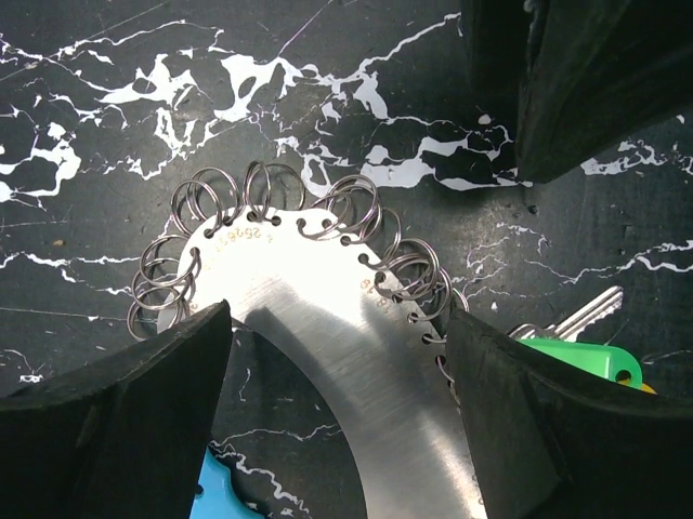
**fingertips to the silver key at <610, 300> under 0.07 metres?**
No

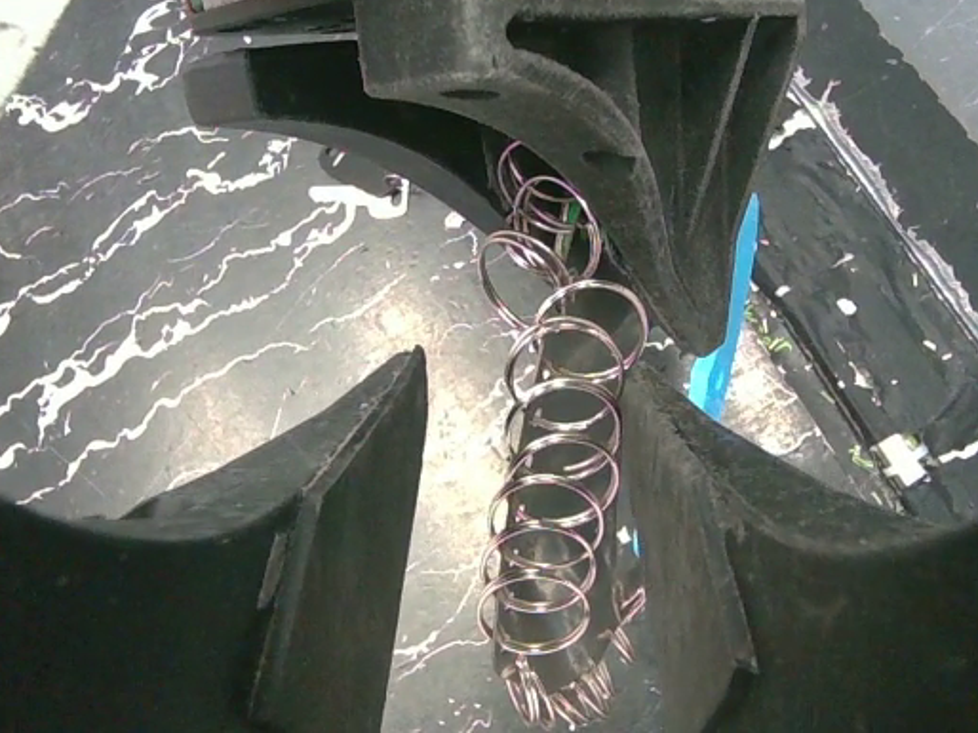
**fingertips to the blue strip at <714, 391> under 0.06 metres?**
No

